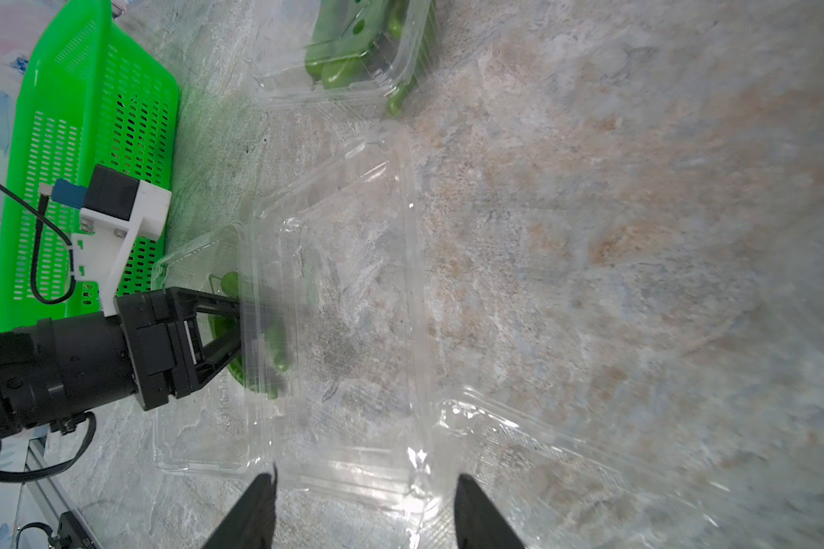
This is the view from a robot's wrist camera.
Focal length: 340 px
Input: Camera frame question: should the TCP go up or down to point at the bright green perforated basket at pixel (x=98, y=96)?
Output: Up
Input: Need the left-right offset of the container at pixel (x=346, y=52) wrt the fingertips.
Output: 1.8 cm to the left
Input: How far ahead along the tool axis is the bright green perforated basket at pixel (x=98, y=96) from the TCP?
Output: Roughly 30.6 cm
Input: please estimate depth for the container at pixel (x=346, y=52)
Output: Roughly 22.2 cm
Input: Operator question: is the bright green perforated basket at pixel (x=98, y=96) to the gripper's left in this view?
Output: Yep
